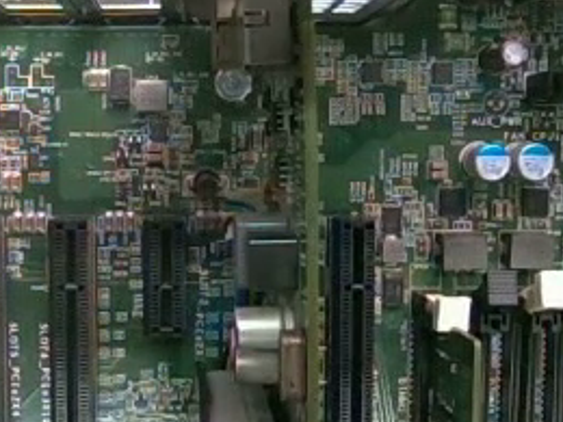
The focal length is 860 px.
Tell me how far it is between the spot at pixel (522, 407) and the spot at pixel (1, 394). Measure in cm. 11.7cm.
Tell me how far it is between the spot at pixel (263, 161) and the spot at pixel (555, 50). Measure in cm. 6.9cm.
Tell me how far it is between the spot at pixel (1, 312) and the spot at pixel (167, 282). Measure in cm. 3.8cm.
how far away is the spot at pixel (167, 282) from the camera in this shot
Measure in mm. 185mm.
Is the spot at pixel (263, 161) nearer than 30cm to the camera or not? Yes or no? Yes.
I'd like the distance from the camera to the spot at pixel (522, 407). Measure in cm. 19.9cm.
